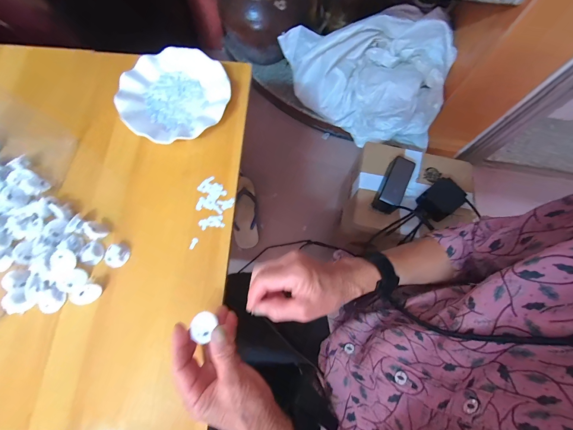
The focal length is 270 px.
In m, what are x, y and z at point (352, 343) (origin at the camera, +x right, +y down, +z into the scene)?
(0.089, 0.173, 0.361)

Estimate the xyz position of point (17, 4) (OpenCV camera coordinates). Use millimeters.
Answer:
(-490, -383, 490)

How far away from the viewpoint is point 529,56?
753 mm

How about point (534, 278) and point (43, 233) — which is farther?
point (43, 233)

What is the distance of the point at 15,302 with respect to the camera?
35.4 centimetres

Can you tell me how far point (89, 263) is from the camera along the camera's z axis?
387 mm

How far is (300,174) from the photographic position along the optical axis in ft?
3.32

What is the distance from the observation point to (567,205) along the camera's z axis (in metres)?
0.26

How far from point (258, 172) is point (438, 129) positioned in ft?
2.49

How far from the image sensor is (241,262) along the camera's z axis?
89.4 centimetres

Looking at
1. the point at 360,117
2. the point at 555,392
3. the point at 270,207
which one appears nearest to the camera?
the point at 555,392

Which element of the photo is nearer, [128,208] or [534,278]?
[534,278]

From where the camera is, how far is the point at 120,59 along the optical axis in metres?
0.51

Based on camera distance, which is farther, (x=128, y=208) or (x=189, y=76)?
(x=189, y=76)

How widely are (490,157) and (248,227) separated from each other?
3.007 ft

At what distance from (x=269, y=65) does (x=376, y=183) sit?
68.5 cm

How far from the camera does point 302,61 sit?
2.742 feet

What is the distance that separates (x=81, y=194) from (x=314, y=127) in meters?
0.84

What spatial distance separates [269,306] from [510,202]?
4.185 feet

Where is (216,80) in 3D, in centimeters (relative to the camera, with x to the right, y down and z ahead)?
(-12.2, -23.5, 47.0)

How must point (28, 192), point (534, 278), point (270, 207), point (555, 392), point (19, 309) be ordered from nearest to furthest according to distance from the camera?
1. point (555, 392)
2. point (534, 278)
3. point (19, 309)
4. point (28, 192)
5. point (270, 207)

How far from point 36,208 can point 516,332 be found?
0.58 metres

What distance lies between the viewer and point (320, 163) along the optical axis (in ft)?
3.37
